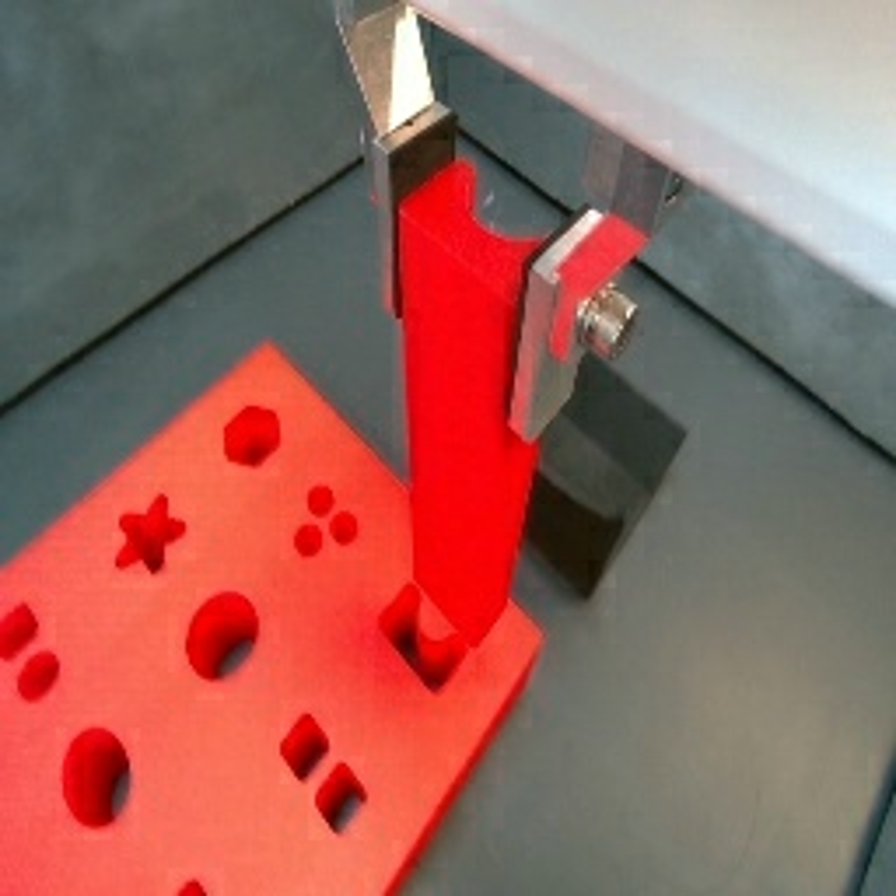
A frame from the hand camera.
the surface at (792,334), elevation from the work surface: 0.022 metres
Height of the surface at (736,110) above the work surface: 0.283 metres
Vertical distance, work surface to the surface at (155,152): 0.061 metres
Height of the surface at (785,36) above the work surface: 0.288 metres
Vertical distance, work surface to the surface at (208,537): 0.048 metres
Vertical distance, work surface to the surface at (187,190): 0.039 metres
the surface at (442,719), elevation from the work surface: 0.048 metres
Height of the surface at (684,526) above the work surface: 0.000 metres
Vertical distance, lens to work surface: 0.315 metres
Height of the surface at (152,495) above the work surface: 0.048 metres
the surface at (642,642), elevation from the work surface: 0.000 metres
